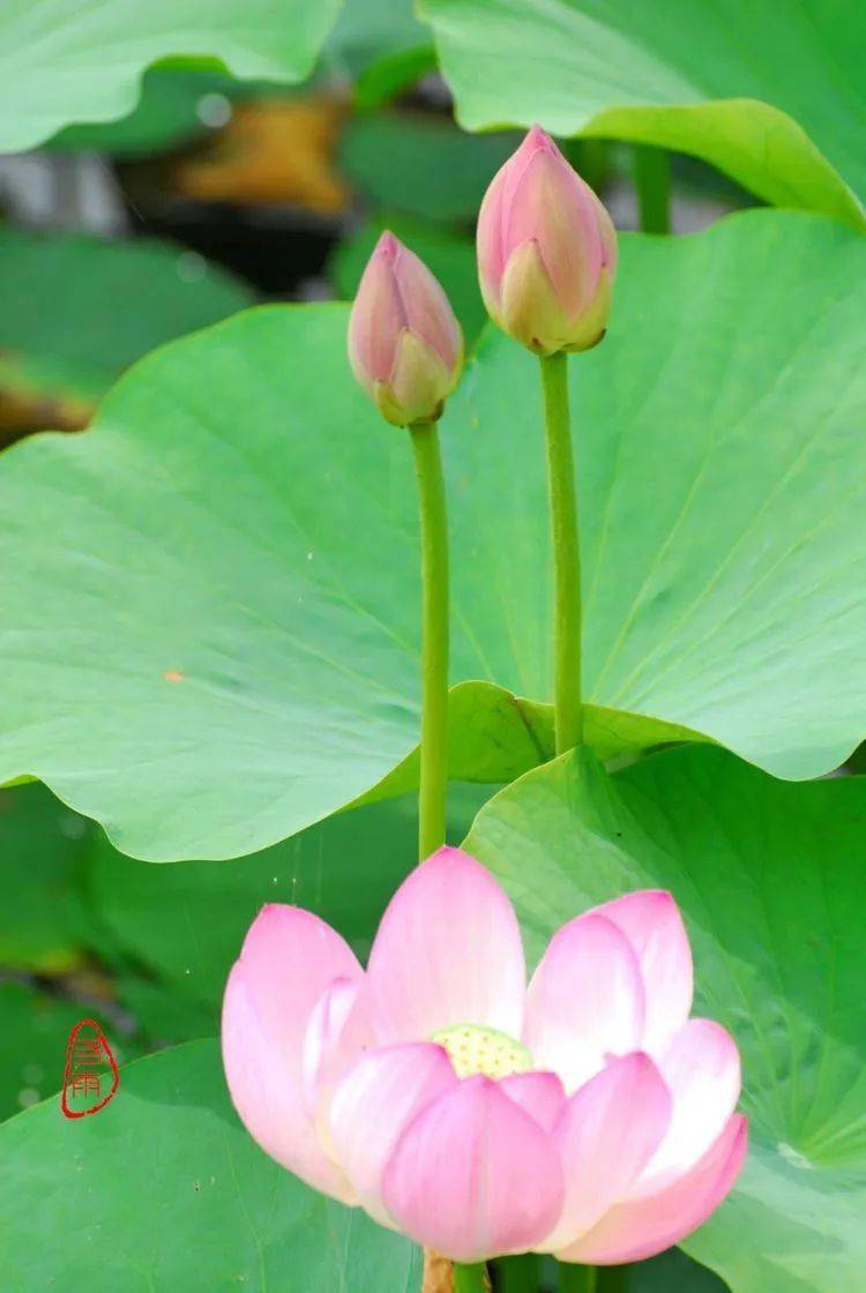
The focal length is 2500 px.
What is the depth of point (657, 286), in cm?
143.1
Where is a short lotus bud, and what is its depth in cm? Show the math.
Location: (545, 252)
Edges: (530, 131), (559, 348)
Apparent size = √((559 − 530)² + (348 − 131)²) = 219 px
Actual size ≈ 9.3 cm
Depth = focal length × actual size ÷ apparent size = 2500 × 9.3 ÷ 219 = 106.2 cm
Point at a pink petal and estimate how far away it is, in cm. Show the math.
Location: (280, 1033)
Edges: (282, 906), (282, 1163)
Apparent size = 1163 − 906 = 257 px
Actual size ≈ 9.5 cm
Depth = focal length × actual size ÷ apparent size = 2500 × 9.5 ÷ 257 = 92.4 cm
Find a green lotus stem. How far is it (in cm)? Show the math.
Location: (433, 635)
Edges: (430, 421), (433, 852)
Apparent size = √((433 − 430)² + (852 − 421)²) = 431 px
Actual size ≈ 18.8 cm
Depth = focal length × actual size ÷ apparent size = 2500 × 18.8 ÷ 431 = 109.0 cm
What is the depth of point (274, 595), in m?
1.349
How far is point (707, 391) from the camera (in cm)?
138.1
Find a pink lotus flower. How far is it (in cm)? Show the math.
Location: (490, 1069)
Edges: (226, 1008), (743, 1131)
Apparent size = √((743 − 226)² + (1131 − 1008)²) = 531 px
Actual size ≈ 19.4 cm
Depth = focal length × actual size ÷ apparent size = 2500 × 19.4 ÷ 531 = 91.3 cm
